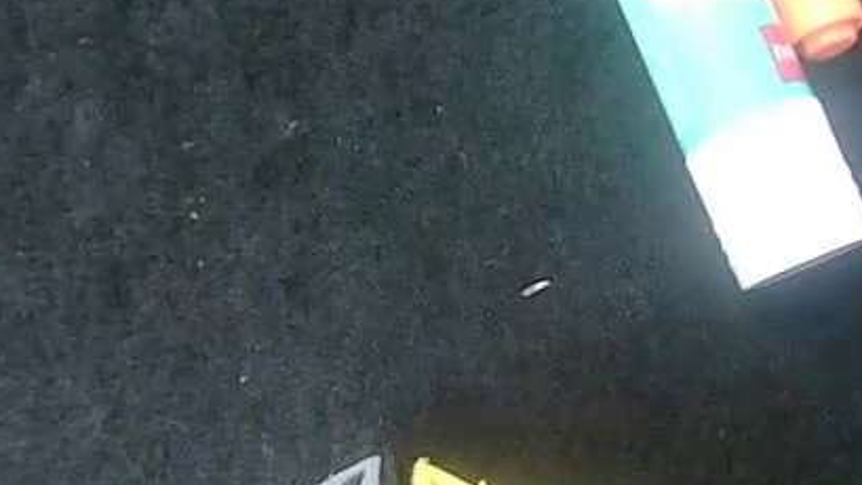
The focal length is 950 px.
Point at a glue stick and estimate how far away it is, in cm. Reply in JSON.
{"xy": [778, 192], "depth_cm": 13.1}
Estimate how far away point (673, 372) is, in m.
0.141
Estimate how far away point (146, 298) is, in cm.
14.1
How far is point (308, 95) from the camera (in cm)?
14.6
